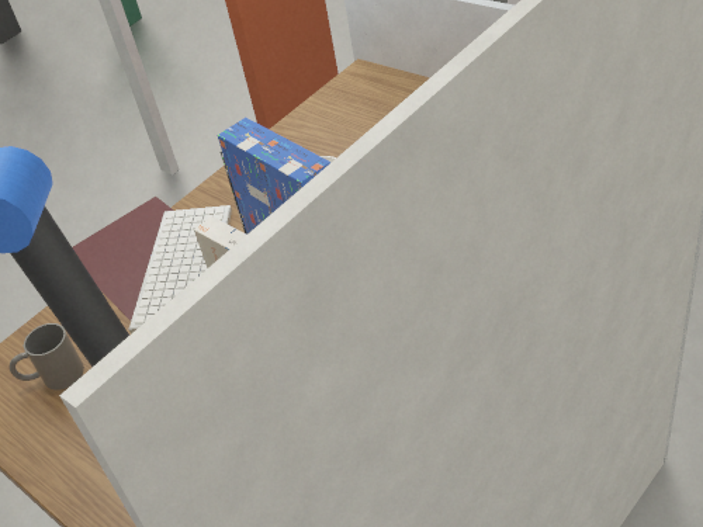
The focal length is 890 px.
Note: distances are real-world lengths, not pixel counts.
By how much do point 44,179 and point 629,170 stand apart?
0.83m

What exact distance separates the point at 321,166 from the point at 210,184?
0.58 metres

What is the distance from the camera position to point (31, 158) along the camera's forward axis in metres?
0.81

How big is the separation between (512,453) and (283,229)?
0.75 meters

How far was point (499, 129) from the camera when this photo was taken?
0.96m

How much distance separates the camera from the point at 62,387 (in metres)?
1.37

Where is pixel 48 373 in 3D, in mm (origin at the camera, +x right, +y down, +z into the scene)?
(-471, 171, 1345)

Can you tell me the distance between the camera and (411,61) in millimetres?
1870

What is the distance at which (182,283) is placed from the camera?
1.49 m

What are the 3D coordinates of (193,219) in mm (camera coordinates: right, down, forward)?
(-290, -80, 1617)

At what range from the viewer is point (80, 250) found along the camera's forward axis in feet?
5.33

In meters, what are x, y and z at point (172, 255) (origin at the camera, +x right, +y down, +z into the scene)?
(-0.315, -0.015, 1.547)

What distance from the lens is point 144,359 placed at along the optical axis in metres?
0.66

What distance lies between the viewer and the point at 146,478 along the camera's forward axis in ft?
2.32

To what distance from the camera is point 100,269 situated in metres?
1.58

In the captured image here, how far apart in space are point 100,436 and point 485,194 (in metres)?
0.52
